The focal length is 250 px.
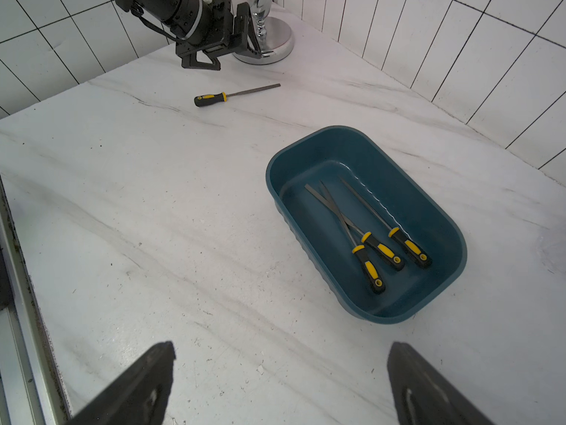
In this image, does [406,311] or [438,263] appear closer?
[406,311]

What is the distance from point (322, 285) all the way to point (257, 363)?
120mm

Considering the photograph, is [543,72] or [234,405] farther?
[543,72]

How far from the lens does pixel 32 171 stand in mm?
432

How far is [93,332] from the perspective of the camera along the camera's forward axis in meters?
0.31

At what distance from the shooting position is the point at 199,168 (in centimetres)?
43.0

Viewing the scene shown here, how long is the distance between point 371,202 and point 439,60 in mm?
300

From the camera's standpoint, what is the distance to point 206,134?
468mm

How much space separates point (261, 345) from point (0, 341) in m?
0.33

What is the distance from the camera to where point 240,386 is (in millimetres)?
281

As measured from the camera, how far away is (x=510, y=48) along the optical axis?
0.38 meters

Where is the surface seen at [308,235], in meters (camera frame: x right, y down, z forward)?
(0.037, 0.032, 0.364)

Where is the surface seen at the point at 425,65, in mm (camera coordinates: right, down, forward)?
(277, -265, 484)

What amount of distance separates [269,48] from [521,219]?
0.56 metres

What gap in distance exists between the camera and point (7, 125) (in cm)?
48.6

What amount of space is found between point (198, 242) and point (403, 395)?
323 millimetres

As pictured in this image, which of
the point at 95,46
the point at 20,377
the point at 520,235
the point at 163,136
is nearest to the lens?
the point at 20,377

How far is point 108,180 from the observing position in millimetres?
420

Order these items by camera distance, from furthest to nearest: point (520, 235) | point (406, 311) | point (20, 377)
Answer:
point (520, 235) > point (20, 377) > point (406, 311)

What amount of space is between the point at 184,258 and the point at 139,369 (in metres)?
0.29

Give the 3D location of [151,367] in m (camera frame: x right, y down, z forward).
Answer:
(-0.042, 0.046, 0.078)

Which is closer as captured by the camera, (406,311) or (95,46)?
(406,311)

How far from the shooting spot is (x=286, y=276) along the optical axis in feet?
1.11
